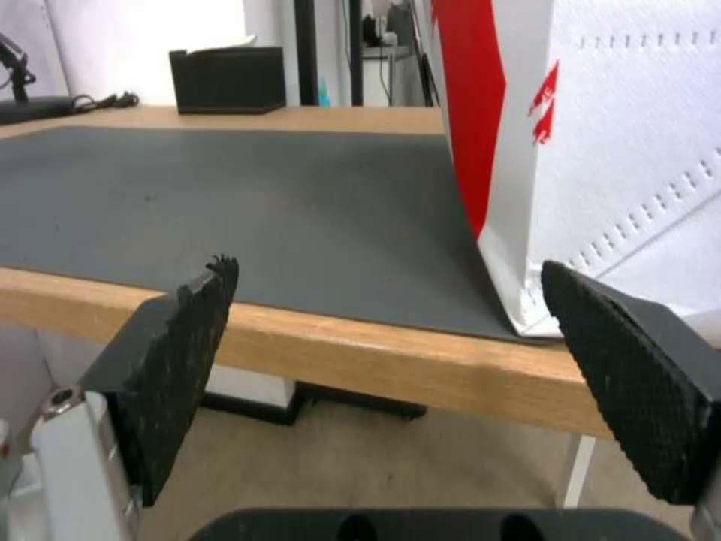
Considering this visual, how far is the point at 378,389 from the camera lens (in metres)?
0.207

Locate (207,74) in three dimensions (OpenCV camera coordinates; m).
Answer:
(-0.310, -0.299, 0.744)

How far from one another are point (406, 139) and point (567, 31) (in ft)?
1.351

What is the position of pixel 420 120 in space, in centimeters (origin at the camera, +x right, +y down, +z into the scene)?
(10.9, -19.7, 64.5)

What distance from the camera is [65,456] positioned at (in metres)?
0.064

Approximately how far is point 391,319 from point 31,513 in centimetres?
16.8

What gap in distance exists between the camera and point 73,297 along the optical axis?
10.26 inches

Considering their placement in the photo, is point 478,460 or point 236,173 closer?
point 236,173

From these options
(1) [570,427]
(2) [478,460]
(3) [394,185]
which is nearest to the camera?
(1) [570,427]

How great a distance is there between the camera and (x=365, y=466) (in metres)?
1.082

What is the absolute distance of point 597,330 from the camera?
99 mm

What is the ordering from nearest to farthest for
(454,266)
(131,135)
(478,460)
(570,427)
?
(570,427) < (454,266) < (131,135) < (478,460)

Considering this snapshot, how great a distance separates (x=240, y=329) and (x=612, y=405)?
190 mm

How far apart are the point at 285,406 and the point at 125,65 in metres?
0.862

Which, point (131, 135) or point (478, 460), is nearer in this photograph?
point (131, 135)

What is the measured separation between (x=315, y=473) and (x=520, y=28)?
3.557ft

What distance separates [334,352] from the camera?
207 millimetres

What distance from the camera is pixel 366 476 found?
106.1 cm

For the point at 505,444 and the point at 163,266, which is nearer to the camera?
the point at 163,266

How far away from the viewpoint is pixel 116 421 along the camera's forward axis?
73mm

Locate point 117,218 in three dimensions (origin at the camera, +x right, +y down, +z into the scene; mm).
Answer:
(-231, -36, 348)

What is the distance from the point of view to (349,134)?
57.3 cm

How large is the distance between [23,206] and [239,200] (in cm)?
22.4
